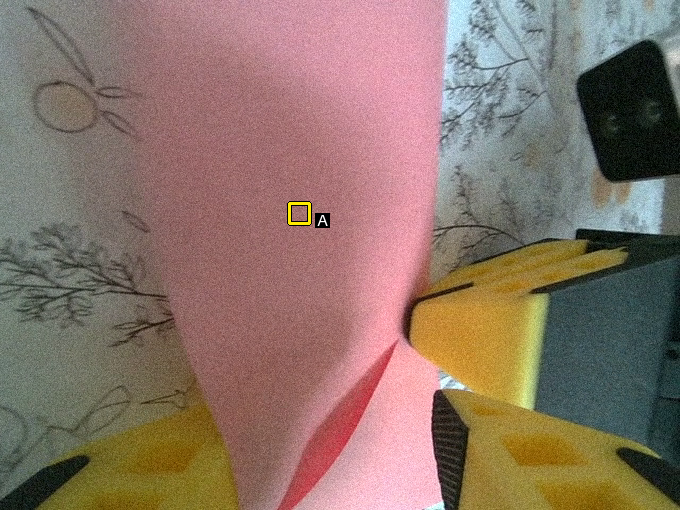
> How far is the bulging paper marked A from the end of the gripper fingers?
about 4.6 centimetres
